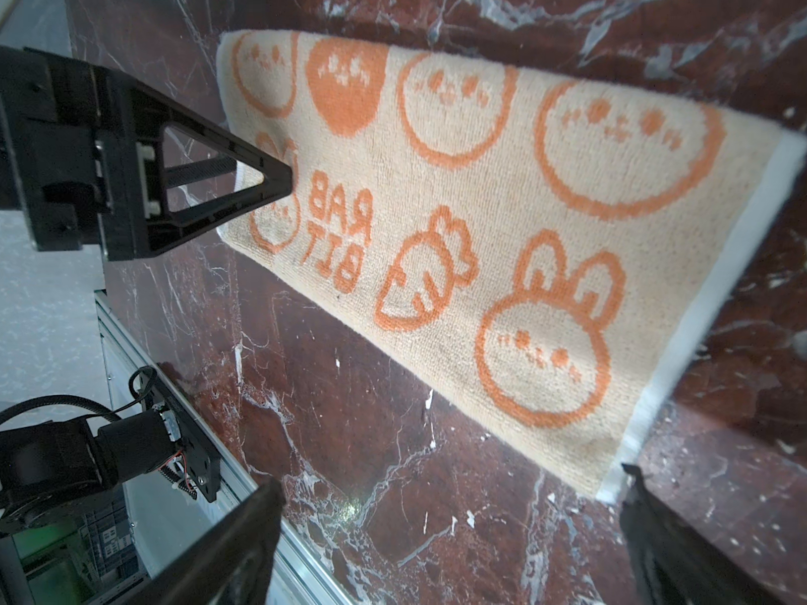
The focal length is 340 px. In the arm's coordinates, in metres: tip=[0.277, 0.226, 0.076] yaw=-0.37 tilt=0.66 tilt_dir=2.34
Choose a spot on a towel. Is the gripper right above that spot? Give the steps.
Towel: pixel (524, 223)
Going straight down, the gripper lands at: (515, 418)
Gap right in the picture ≈ -0.001 m
Gap up in the picture ≈ 0.071 m
Picture right, in the arm's axes = (cos(yaw), sin(yaw)) = (cos(-0.37), sin(-0.37)) = (0.932, -0.362)
Picture up, in the arm's axes = (-sin(yaw), cos(yaw)) = (0.362, 0.932)
Move = gap right × picture right + gap up × picture up = -0.001 × (0.932, -0.362) + 0.071 × (0.362, 0.932) = (0.025, 0.067) m
Goal = tip + move = (0.277, 0.226) + (0.025, 0.067) = (0.302, 0.293) m
Length of the move = √(0.025² + 0.067²) = 0.072 m
Lined up (within 0.02 m)? 0.072 ≥ 0.02, so no
